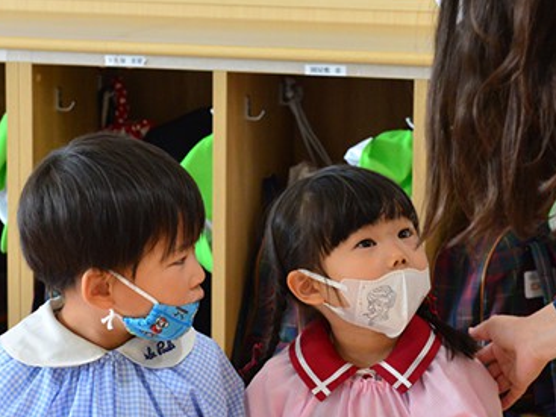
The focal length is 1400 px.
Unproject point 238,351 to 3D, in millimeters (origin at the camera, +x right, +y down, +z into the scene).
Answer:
(-83, 302, 2965)

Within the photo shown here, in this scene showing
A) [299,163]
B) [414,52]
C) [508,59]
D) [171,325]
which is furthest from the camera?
[299,163]

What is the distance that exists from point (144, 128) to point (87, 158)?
1.31m

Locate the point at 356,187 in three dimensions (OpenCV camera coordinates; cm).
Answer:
(12, -3, 209)

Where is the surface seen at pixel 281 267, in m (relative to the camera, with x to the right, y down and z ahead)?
(0.00, 0.09, 2.15)

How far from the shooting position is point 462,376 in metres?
2.04

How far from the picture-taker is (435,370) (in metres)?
2.05

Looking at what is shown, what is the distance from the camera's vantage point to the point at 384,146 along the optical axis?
290 cm

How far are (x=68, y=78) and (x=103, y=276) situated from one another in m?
1.30

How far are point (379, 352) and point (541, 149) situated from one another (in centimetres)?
84

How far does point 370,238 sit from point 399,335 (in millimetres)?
151

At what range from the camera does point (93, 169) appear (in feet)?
6.37

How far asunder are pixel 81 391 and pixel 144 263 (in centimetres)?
20

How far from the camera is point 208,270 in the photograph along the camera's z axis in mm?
3042

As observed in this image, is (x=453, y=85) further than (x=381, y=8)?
No

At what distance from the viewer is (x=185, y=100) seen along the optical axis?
3500mm

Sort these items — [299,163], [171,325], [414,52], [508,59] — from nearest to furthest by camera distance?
[508,59] < [171,325] < [414,52] < [299,163]

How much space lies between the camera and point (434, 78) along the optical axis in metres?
1.39

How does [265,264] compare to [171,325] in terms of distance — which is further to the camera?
[265,264]

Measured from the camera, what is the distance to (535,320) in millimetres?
2025

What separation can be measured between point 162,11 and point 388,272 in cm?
113

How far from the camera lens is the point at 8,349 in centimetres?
195

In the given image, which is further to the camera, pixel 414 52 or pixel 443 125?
pixel 414 52
